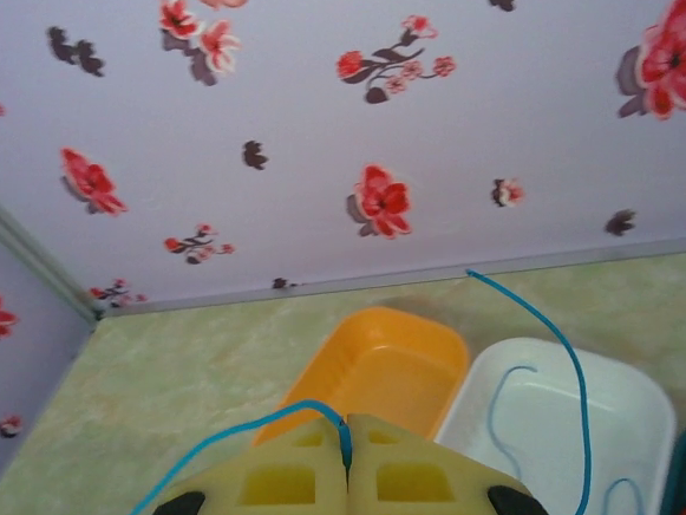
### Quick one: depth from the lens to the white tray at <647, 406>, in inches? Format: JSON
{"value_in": 15.2}

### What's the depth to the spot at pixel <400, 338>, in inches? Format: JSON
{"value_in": 21.5}

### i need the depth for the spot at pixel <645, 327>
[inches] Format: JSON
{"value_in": 19.1}

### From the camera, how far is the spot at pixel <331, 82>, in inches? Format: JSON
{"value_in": 19.8}

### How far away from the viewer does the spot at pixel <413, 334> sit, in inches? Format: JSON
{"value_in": 20.8}

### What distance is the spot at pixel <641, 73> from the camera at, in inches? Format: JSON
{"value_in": 17.7}

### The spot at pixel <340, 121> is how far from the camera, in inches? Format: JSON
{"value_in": 21.0}

